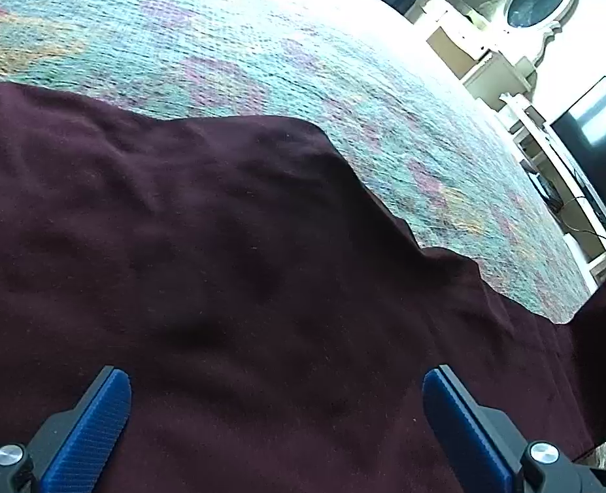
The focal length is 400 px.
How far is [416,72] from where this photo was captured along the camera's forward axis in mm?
634

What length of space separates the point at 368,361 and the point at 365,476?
47mm

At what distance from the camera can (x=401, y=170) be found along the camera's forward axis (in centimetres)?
31.1

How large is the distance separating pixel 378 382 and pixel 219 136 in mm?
121

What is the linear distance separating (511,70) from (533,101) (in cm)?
21.4

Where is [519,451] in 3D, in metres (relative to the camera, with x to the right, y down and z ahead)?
(0.046, 0.042, 0.067)

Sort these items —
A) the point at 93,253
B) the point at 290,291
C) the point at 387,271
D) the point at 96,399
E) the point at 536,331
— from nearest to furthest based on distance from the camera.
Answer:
the point at 96,399 → the point at 93,253 → the point at 290,291 → the point at 387,271 → the point at 536,331

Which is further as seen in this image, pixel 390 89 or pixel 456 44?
pixel 456 44

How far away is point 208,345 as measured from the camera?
4.56 inches

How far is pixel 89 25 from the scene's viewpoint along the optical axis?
184 millimetres

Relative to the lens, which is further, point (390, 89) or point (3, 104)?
point (390, 89)

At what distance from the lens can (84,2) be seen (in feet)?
0.646

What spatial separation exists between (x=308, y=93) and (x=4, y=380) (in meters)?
0.271

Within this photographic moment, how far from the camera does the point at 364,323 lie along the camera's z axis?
6.35 inches

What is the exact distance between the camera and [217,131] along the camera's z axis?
0.169m

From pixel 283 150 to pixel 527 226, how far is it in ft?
1.539

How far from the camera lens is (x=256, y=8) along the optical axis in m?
0.362

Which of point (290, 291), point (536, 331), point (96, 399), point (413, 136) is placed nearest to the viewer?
point (96, 399)

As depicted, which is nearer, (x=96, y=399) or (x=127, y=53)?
(x=96, y=399)

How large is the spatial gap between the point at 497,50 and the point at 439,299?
83.89 inches

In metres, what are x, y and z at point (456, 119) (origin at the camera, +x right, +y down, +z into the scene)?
(0.254, -0.209, 0.604)

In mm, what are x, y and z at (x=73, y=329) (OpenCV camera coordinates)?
(-61, 22, 93)

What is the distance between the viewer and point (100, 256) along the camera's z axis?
10.8cm
